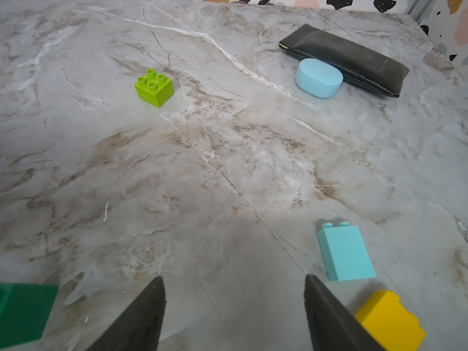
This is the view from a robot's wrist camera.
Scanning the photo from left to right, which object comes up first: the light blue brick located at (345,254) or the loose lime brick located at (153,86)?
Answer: the loose lime brick
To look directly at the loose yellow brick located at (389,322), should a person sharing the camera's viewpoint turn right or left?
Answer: right
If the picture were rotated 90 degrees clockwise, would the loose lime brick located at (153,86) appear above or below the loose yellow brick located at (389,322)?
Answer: above
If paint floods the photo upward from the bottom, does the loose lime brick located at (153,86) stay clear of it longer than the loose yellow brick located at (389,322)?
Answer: yes
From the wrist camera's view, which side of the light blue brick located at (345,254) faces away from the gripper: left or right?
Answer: right
